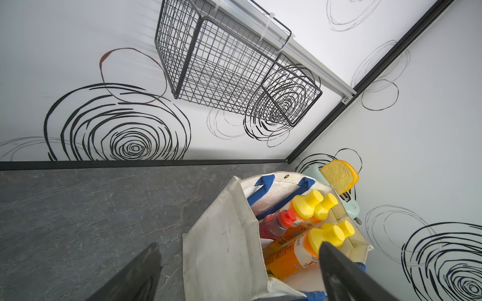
### Left or right: where is the white shopping bag near [221, 234] relative to the jaws?
Left.

### From the fingertips, how far forward (along the gripper axis) is the white shopping bag near [221, 234] (mm)?
129mm.

